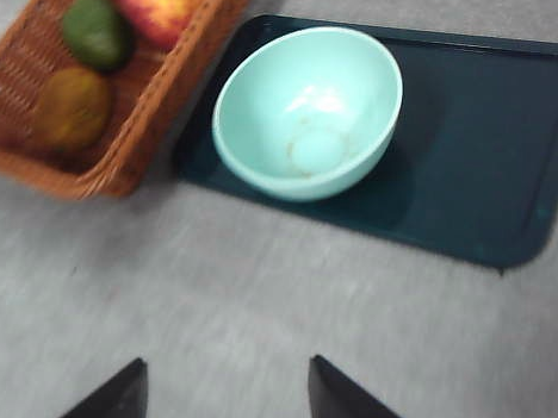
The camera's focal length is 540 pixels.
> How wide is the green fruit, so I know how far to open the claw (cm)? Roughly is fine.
6 cm
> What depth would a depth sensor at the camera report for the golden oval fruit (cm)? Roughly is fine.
44 cm
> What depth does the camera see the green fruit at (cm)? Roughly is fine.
45 cm
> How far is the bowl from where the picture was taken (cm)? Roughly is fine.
40 cm
